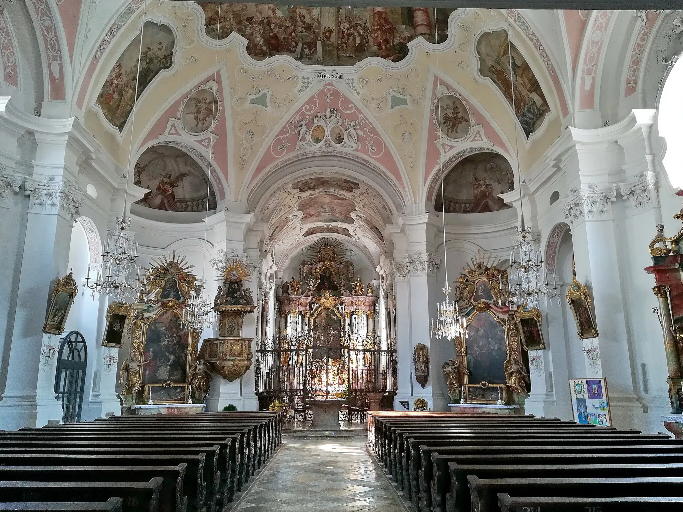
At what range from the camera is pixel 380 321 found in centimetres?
2606

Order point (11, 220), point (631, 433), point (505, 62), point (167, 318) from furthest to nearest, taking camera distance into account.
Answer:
point (167, 318), point (505, 62), point (11, 220), point (631, 433)

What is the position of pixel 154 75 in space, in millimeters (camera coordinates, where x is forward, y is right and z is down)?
(12103, -4356, -4209)

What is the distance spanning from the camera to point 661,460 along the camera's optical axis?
11.9 feet

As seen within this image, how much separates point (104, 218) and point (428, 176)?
8556mm

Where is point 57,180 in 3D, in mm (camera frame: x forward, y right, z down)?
(9244, -5041, -1340)

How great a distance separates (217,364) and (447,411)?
6.33 m

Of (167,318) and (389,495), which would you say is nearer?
(389,495)

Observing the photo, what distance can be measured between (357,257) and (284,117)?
46.4ft

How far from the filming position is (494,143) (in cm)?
1342

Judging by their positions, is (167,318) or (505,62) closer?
(505,62)

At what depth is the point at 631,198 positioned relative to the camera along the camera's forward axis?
359 inches

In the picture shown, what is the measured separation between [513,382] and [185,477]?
9.89 metres

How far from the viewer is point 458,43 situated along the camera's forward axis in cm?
1221

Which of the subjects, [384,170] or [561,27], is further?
[384,170]

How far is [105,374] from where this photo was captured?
11.2 metres

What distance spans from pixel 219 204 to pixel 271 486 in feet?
31.9

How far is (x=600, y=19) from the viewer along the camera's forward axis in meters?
9.20

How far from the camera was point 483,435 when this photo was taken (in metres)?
5.47

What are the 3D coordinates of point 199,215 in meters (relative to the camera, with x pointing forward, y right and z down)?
(15.67, -4.29, -1.22)

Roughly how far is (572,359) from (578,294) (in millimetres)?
2596

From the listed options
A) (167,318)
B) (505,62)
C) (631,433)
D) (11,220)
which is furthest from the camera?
(167,318)

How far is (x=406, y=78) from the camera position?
13507 millimetres
